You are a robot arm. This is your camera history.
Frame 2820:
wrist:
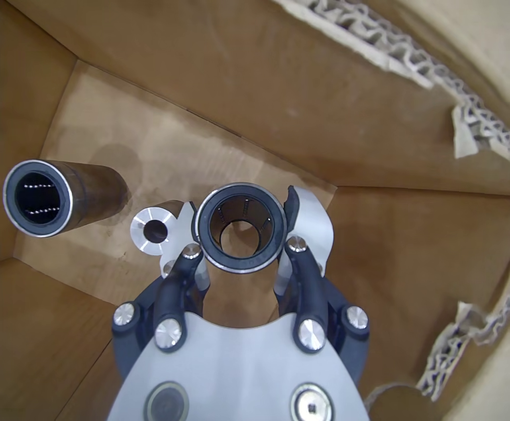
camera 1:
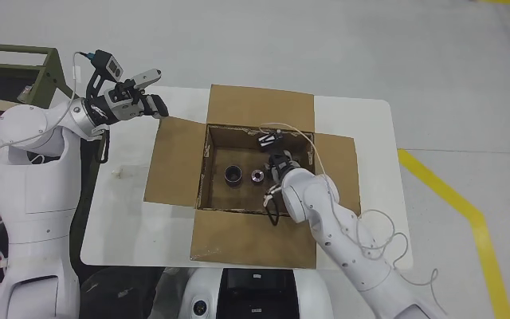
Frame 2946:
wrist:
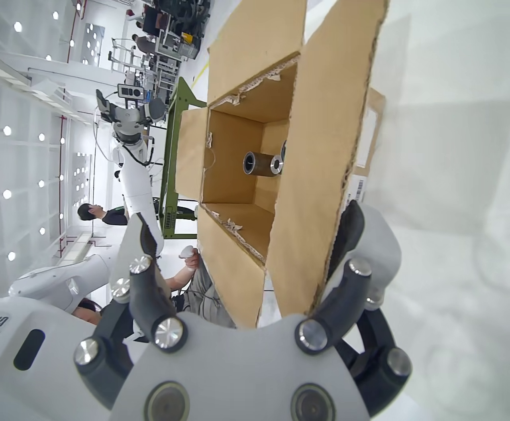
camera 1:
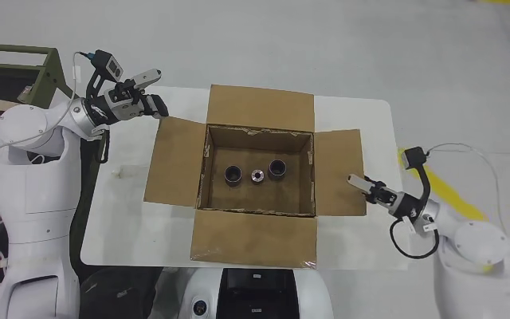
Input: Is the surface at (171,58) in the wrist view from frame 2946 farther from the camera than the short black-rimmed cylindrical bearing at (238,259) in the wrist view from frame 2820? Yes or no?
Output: Yes.
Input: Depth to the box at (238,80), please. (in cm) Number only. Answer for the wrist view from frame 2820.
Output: 8.7
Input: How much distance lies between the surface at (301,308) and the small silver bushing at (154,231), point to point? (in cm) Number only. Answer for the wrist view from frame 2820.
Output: 12.5
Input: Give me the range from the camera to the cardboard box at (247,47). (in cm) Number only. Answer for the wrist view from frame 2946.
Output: 25.3
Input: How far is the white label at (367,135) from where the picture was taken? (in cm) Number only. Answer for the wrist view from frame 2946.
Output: 24.5
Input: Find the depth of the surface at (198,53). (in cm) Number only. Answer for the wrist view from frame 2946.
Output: 353.2
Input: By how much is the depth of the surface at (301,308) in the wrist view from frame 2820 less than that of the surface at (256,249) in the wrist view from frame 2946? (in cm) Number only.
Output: 19.0
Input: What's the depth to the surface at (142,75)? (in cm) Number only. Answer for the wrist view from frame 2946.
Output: 469.8
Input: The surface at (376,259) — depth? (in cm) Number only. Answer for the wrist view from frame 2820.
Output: 11.7
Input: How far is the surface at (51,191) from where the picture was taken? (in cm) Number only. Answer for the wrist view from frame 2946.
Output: 530.0
